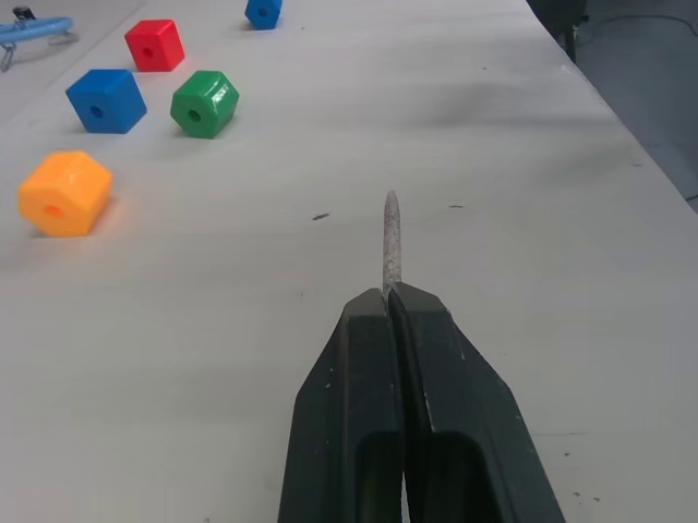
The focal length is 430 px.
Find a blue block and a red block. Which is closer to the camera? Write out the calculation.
Blue block: at (107, 102), depth ≈ 25.7 cm
Red block: at (154, 40), depth ≈ 31.9 cm
Compare the depths: 25.7 < 31.9
Answer: blue block
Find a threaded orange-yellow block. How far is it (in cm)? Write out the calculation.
Pixel: (63, 195)
Opposite edges: (39, 229), (91, 158)
Apparent span = √((91 − 39)² + (229 − 158)²) = 88 px
Physical span ≈ 4.1 cm
Distance from the camera = focal length × physical span / apparent span = 430 × 4.1 / 88 = 20.0 cm
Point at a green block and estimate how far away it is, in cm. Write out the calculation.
Pixel: (204, 102)
Opposite edges: (181, 126), (228, 82)
Apparent span = √((228 − 181)² + (126 − 82)²) = 64 px
Physical span ≈ 3.9 cm
Distance from the camera = focal length × physical span / apparent span = 430 × 3.9 / 64 = 26.2 cm
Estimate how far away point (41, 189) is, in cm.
18.8
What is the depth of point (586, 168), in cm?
21.3
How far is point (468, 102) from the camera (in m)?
0.267
